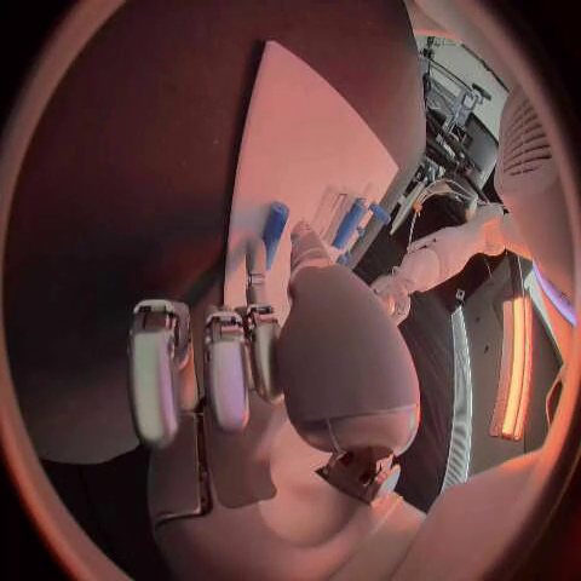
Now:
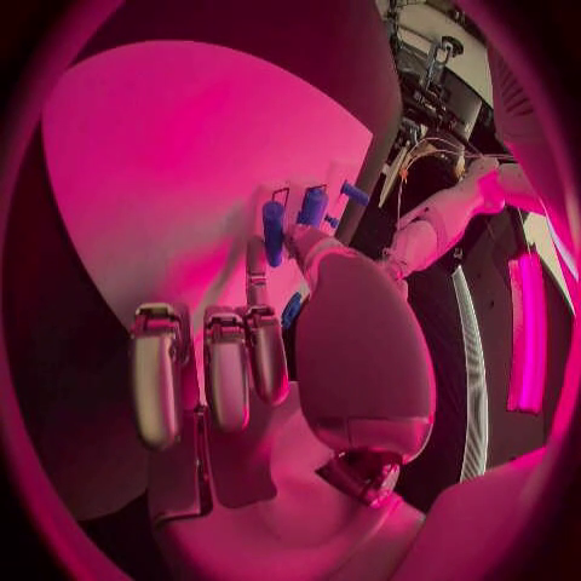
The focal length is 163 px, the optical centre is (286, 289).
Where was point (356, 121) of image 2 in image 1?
[389, 156]
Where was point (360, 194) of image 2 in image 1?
[382, 213]
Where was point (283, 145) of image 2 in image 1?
[347, 163]
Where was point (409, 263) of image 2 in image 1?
[414, 282]
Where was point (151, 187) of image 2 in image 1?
[287, 155]
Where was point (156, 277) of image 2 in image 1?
[262, 216]
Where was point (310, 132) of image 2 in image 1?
[362, 158]
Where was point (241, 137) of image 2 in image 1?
[331, 150]
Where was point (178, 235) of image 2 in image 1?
[284, 194]
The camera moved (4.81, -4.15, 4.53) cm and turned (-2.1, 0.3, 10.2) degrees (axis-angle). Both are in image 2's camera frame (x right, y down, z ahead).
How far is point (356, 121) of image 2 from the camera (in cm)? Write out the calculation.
Match in image 1: (389, 156)
Lens distortion: too large to triangulate
Depth ≈ 16.7 cm
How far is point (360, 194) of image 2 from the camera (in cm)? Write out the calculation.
Match in image 1: (382, 213)
Lens distortion: too large to triangulate
Depth ≈ 21.9 cm
